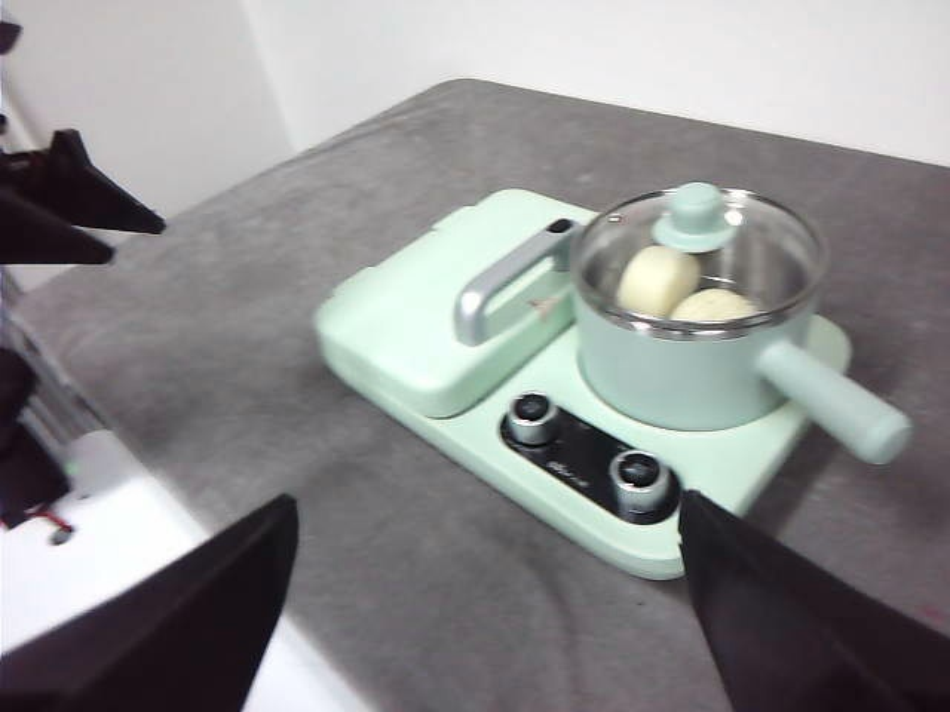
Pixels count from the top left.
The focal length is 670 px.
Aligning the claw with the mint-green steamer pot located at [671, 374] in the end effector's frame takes 11.3 cm right and 8.8 cm down.
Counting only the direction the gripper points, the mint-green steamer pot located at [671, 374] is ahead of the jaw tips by 27.4 cm.
